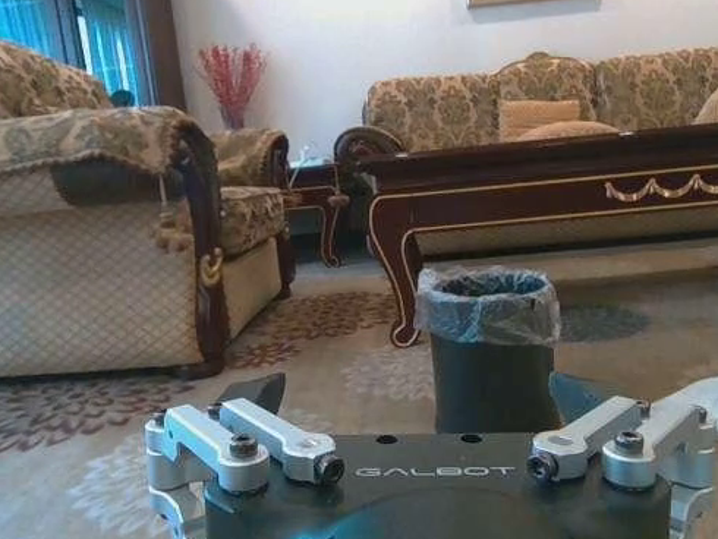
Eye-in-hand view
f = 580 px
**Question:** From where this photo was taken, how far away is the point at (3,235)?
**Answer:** approximately 55.6 in

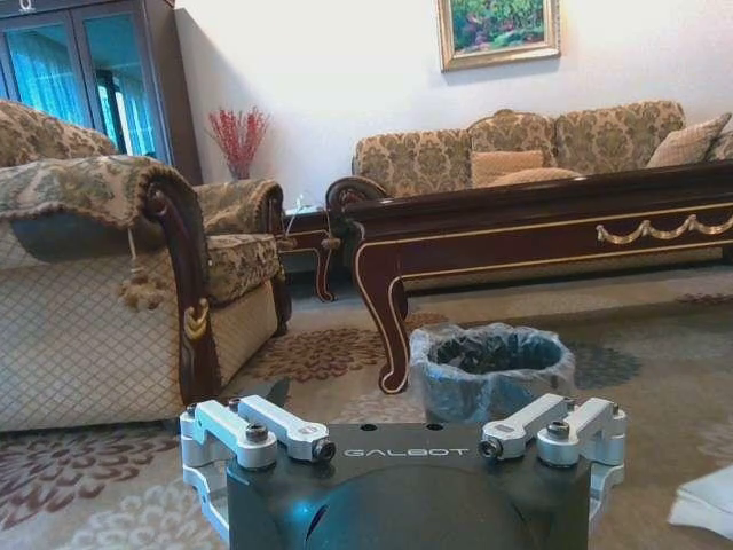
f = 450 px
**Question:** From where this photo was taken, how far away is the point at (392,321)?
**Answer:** approximately 46.7 in

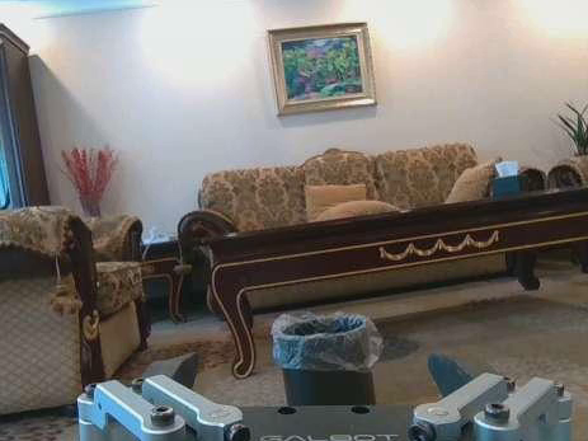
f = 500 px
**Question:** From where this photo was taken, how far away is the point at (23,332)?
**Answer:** approximately 59.4 in

